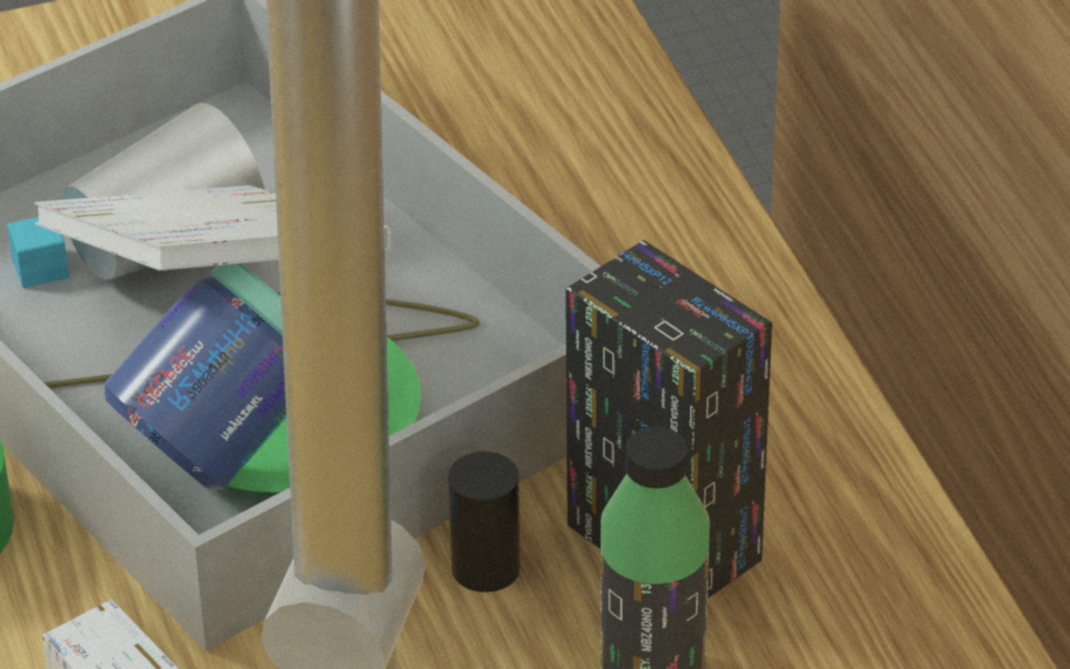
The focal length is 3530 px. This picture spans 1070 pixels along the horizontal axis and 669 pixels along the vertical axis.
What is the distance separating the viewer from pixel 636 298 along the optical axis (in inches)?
70.37

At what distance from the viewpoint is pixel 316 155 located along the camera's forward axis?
4.860 feet

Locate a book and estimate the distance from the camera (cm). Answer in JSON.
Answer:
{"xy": [175, 226], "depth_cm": 187.9}

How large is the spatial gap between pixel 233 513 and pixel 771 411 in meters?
0.307

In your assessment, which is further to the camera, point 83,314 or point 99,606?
point 83,314

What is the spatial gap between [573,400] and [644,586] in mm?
141

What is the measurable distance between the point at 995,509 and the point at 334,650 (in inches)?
30.26

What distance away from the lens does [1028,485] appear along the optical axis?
2.253 meters

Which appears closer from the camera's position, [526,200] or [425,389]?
[425,389]

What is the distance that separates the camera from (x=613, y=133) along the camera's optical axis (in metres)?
2.167

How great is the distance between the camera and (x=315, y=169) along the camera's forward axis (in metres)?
1.486

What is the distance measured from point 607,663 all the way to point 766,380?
0.542 ft

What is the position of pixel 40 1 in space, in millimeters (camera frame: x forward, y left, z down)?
(3469, 486, -327)

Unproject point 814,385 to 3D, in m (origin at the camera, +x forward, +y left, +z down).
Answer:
(1.989, -0.158, 0.029)

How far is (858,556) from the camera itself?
188.5 cm

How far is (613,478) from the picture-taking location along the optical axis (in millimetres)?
1846

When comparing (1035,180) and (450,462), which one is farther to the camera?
(1035,180)

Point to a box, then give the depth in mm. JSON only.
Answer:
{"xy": [673, 380], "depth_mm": 1760}

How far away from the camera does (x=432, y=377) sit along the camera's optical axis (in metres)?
1.993
